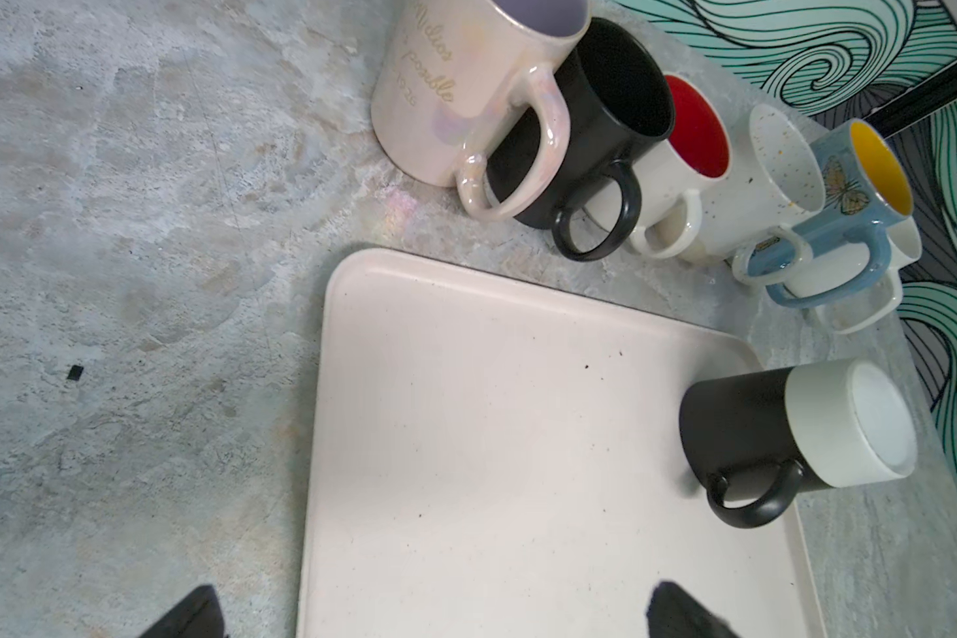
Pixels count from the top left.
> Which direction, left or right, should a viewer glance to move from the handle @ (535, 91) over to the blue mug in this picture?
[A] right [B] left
A
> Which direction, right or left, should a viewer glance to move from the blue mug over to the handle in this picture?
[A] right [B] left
B
